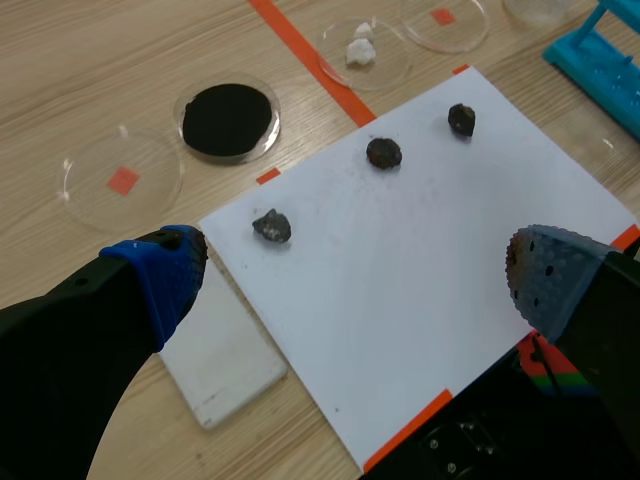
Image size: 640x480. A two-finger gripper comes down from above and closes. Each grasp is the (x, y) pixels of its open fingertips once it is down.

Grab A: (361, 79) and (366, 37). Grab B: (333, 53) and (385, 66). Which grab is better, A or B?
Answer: B

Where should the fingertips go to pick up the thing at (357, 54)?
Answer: [[334, 55], [385, 59]]

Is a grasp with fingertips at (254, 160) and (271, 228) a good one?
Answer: No

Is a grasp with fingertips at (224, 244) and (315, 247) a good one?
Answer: No

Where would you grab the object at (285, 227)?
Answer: [[245, 240], [297, 219]]

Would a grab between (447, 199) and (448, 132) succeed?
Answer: No

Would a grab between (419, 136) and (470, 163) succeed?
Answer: No

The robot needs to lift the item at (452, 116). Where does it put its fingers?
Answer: [[434, 113], [483, 137]]

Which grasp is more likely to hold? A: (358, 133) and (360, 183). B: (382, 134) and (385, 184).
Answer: B

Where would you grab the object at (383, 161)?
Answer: [[349, 158], [413, 157]]

